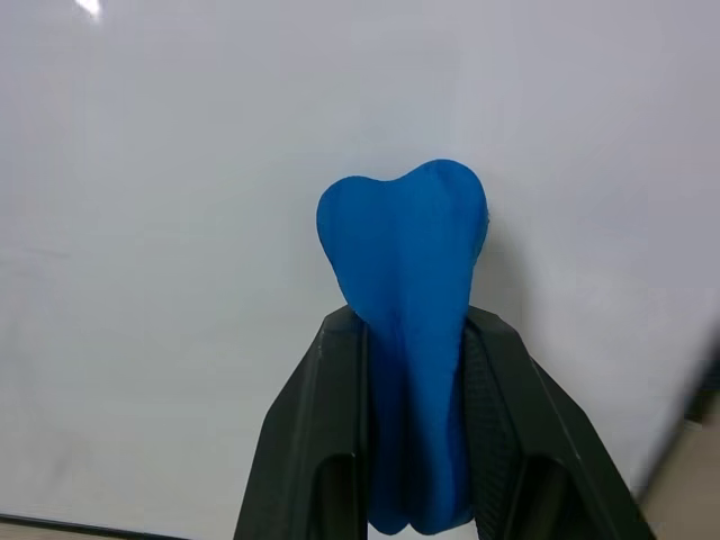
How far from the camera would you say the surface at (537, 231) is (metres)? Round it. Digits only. 0.12
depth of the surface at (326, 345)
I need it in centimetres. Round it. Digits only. 7
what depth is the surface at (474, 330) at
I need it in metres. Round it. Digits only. 0.08
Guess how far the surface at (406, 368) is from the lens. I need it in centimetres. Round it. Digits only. 8
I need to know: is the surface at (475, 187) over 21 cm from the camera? No.
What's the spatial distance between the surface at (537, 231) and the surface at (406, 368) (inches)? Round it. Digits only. 2
